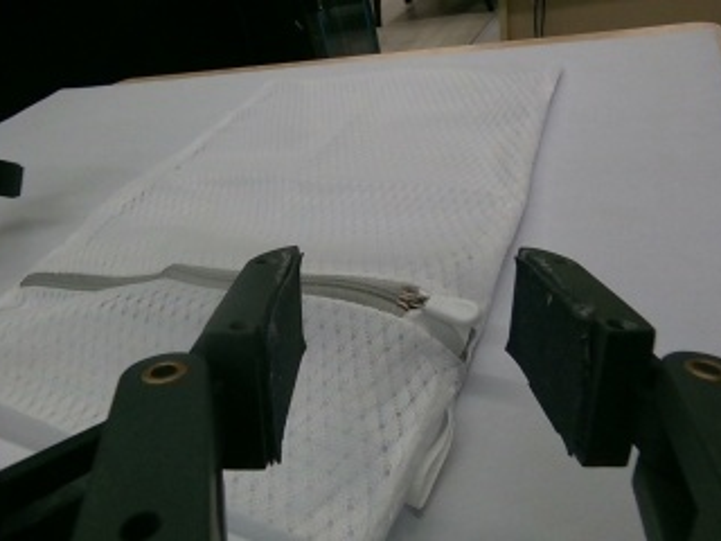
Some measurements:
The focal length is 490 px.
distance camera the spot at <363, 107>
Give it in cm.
44.2 cm
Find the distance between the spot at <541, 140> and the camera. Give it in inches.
12.9 in
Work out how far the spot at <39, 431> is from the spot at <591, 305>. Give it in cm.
25.0 cm
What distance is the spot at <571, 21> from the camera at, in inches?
48.5 in
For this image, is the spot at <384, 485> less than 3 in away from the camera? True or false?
false
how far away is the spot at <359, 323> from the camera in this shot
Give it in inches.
8.7 in
